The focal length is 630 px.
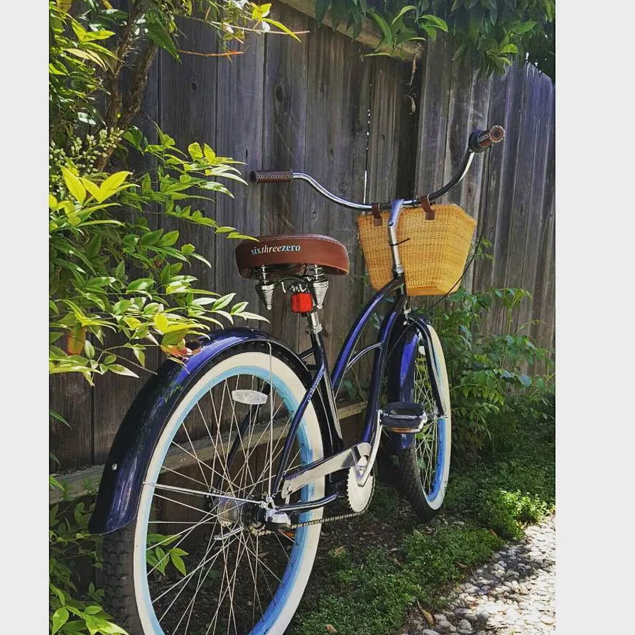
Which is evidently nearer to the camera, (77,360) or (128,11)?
(77,360)

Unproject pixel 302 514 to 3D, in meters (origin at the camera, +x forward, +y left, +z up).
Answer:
(1.48, 0.04, -0.47)

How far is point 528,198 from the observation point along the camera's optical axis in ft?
10.5

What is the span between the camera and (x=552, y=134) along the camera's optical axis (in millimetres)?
3132

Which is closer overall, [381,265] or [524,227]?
[381,265]

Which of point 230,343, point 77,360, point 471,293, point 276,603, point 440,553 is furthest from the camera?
point 471,293

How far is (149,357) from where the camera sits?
161 centimetres

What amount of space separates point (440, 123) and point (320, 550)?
1.67 m

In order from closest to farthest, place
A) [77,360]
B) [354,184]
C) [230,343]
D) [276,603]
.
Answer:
[77,360], [230,343], [276,603], [354,184]

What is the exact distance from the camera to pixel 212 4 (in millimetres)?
1222

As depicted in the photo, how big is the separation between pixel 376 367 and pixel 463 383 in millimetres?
723

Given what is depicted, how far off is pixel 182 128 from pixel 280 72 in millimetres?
450

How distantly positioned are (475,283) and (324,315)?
3.50ft

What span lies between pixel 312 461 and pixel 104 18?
1042 millimetres

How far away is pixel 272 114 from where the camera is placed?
6.15 feet

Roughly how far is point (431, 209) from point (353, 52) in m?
0.72

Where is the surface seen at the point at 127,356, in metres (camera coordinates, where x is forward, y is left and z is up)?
(1.55, 0.47, -0.10)

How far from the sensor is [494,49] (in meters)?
2.49

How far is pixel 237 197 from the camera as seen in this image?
1.80 metres

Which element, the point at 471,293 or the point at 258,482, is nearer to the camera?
the point at 258,482

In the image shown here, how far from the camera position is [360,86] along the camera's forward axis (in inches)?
87.5

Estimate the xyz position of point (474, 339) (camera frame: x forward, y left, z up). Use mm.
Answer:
(2917, -729, -104)

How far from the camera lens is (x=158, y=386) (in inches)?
44.8
